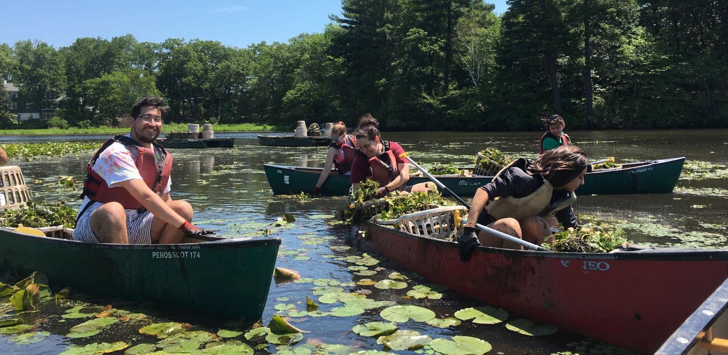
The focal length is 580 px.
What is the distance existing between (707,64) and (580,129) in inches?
359

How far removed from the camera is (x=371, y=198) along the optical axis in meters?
7.80

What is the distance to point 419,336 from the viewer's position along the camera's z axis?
4.50 metres

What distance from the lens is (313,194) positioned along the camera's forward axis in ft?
40.5

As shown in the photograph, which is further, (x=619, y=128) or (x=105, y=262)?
(x=619, y=128)

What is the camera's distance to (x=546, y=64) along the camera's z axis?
44250 mm

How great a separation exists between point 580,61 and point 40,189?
37178 millimetres

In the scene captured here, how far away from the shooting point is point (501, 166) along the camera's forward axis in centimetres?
1153

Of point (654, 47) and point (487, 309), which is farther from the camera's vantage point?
point (654, 47)

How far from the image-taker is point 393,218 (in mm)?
6906

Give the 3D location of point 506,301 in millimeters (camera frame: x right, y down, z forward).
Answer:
(1211, 1058, 4910)

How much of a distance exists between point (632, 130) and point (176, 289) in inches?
1547

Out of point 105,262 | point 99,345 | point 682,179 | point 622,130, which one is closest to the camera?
point 99,345

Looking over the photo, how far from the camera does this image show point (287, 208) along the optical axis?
11188 millimetres

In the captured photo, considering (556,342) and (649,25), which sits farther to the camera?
(649,25)

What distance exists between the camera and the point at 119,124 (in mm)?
77875

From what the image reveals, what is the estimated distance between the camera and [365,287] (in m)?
5.92

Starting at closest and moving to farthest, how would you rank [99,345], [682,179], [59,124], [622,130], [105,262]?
1. [99,345]
2. [105,262]
3. [682,179]
4. [622,130]
5. [59,124]

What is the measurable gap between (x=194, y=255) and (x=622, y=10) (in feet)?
148

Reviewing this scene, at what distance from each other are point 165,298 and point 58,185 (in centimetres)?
1174

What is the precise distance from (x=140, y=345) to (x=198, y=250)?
82 centimetres

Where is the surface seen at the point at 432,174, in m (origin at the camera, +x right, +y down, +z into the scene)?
(1.42, -0.06, 11.98)

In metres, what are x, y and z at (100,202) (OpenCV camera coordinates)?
(-2.31, 0.22, 5.07)
